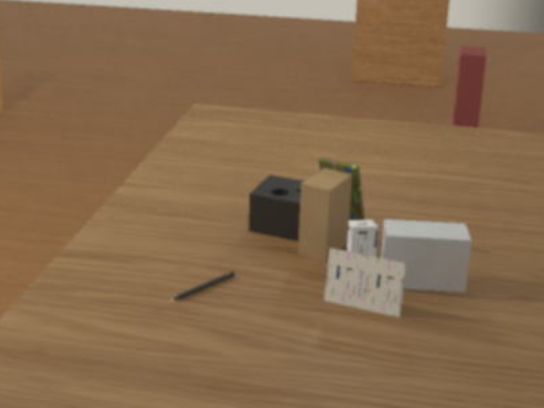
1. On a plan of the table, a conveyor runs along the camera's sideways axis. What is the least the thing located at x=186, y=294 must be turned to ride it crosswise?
45 deg
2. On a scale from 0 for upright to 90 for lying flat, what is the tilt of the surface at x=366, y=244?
0 deg
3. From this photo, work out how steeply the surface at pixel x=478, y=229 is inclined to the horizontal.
0 deg
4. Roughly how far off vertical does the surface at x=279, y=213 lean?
0 deg
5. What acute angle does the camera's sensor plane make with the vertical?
24 deg
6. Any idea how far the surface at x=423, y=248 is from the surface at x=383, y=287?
85 millimetres
